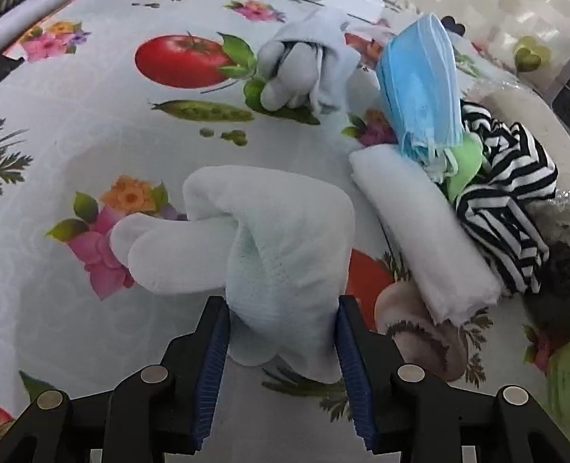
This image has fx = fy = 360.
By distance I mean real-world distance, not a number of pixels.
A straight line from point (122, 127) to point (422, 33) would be 6.1 inches long.
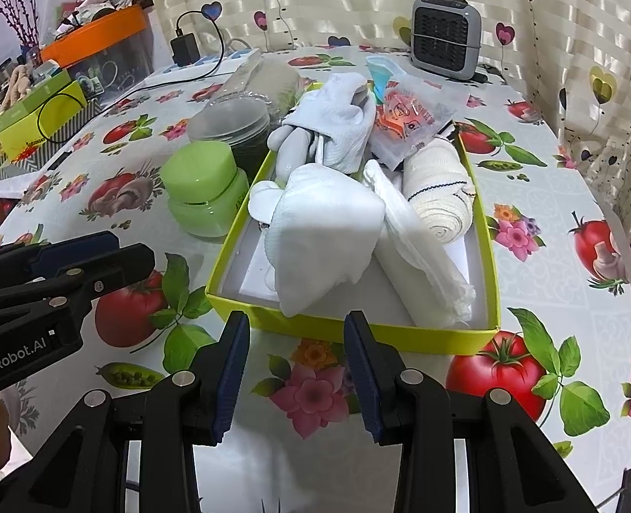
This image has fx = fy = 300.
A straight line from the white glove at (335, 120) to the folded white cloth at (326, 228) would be 2.4 inches long.
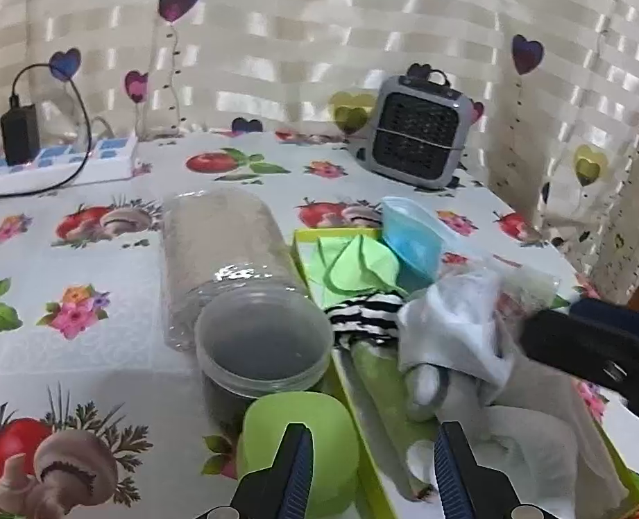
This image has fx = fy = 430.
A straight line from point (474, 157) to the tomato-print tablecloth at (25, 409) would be 25.6 inches long.
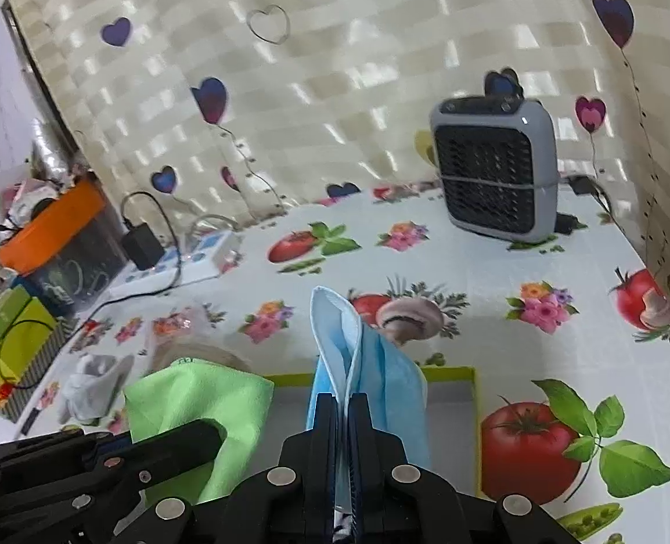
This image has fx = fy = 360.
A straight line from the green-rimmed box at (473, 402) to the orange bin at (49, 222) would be 23.3 inches long.
